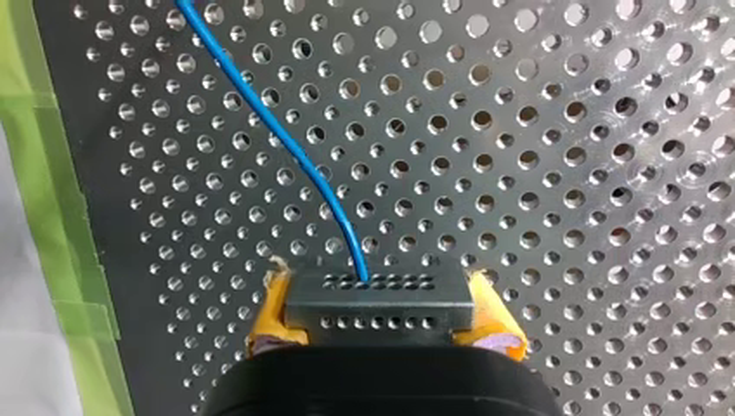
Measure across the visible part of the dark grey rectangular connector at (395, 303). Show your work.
Real span ≈ 4.3 cm
Endpoints: (286, 303), (472, 303)
Span in the image = 472 − 286 = 186 px
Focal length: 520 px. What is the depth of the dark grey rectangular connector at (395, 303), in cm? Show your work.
Depth = focal length × real span ÷ span in the image = 520 × 4.3 ÷ 186 = 12.0 cm
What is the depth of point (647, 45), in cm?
21.6
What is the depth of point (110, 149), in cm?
28.3
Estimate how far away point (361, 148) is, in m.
0.256
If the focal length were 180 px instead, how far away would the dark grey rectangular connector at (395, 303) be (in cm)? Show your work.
Depth = focal length × real span ÷ span in the image = 180 × 4.3 ÷ 186 = 4.2 cm
